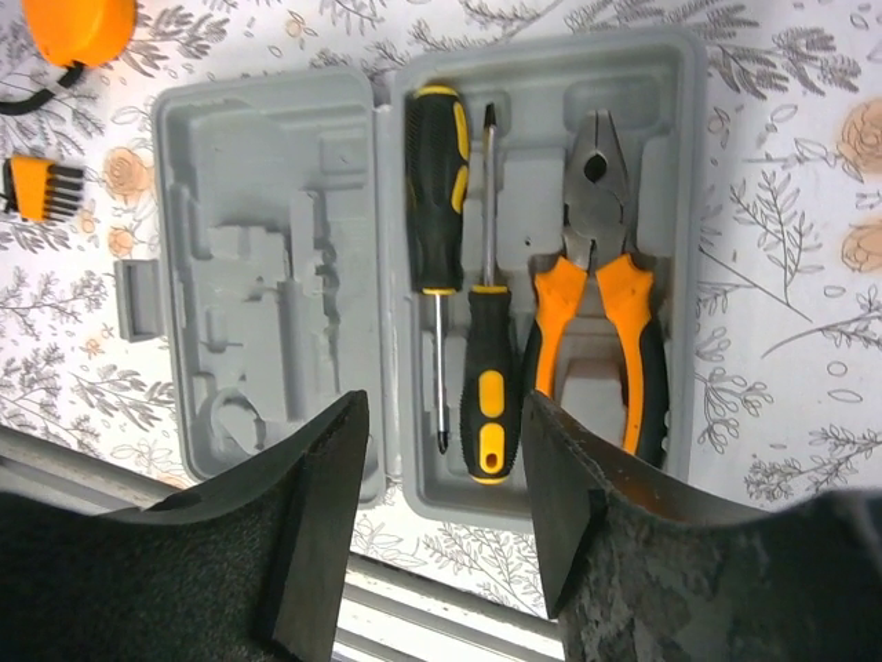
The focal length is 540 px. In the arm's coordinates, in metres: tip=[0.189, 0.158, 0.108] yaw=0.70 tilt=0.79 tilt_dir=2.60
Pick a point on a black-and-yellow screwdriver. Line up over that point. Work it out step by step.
Black-and-yellow screwdriver: at (436, 127)
Going straight down, the gripper lands at: (505, 357)
Gap right in the image ≈ -0.028 m
Gap up in the image ≈ 0.092 m
Image right, in the arm's axes = (cos(yaw), sin(yaw)) = (cos(0.70), sin(0.70)) = (0.765, 0.644)
Image up, in the arm's axes = (-sin(yaw), cos(yaw)) = (-0.644, 0.765)
Move = gap right * image right + gap up * image up = -0.028 * (0.765, 0.644) + 0.092 * (-0.644, 0.765) = (-0.081, 0.052) m
New position = tip + move = (0.189, 0.158) + (-0.081, 0.052) = (0.108, 0.210) m
Distance to move = sqrt((-0.081)^2 + 0.052^2) = 0.096 m
Lined up already (within 0.02 m)? 0.096 >= 0.02, so no
